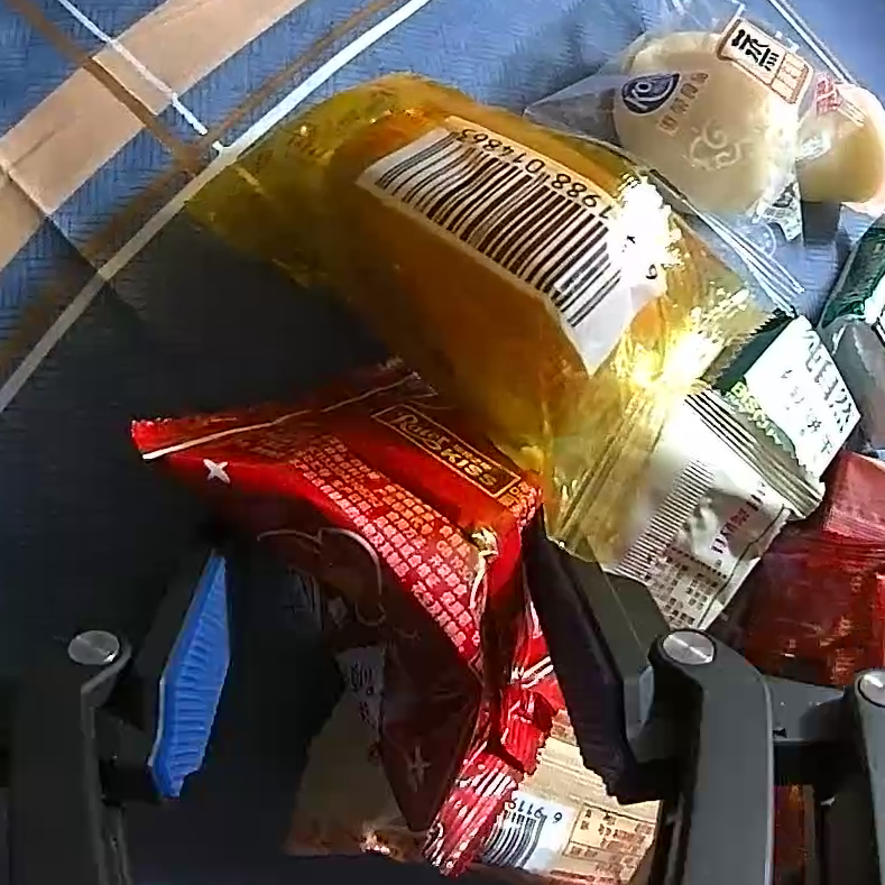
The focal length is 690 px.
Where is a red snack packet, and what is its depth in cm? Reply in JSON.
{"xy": [370, 485], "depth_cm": 10.6}
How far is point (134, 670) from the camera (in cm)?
7.2
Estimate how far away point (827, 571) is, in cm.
15.3
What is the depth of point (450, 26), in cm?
18.2
